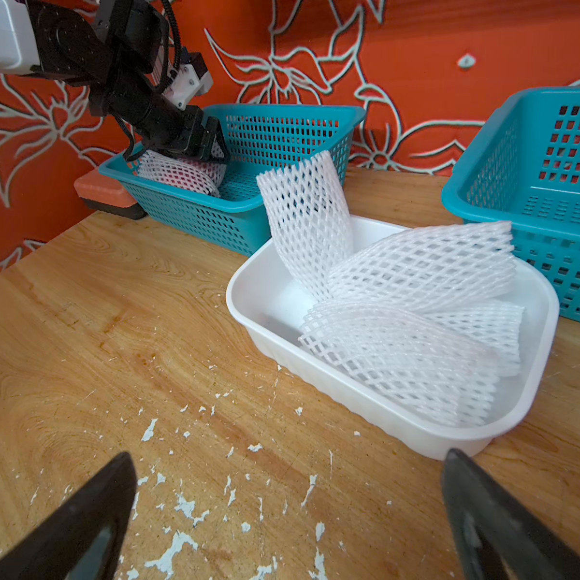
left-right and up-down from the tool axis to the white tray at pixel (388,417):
Right 6.2 centimeters and down 7.9 centimeters
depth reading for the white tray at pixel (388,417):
21.0 centimeters
